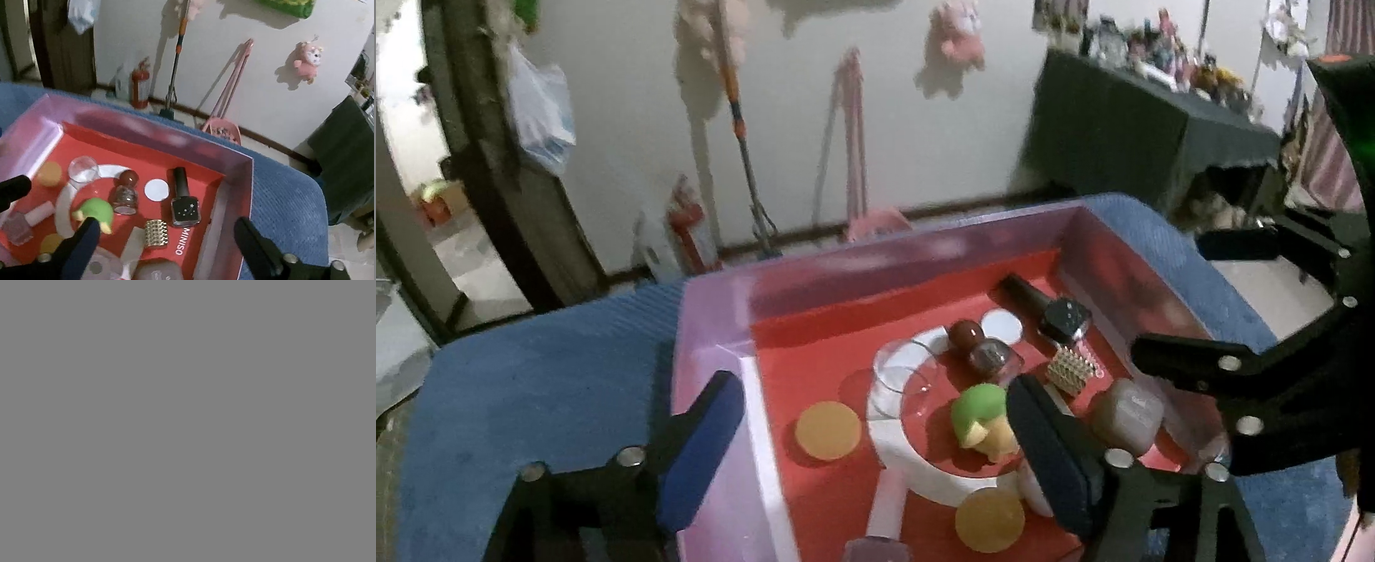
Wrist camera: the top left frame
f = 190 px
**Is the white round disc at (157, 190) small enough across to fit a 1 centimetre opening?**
no

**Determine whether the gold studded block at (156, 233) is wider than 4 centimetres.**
no

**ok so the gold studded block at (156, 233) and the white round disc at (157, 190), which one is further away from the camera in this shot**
the white round disc

